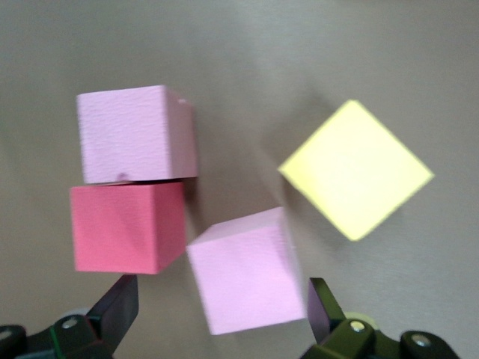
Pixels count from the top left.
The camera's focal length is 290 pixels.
[request] In a left-to-right scan of the image, is the yellow block at 355,171 met before or after the midpoint?
[reply] after
[request] Suppose the pinkish block at 129,226 gets packed so it sits right over the yellow block at 355,171. In the photo, does the pinkish block at 129,226 move right or left?
[reply] right
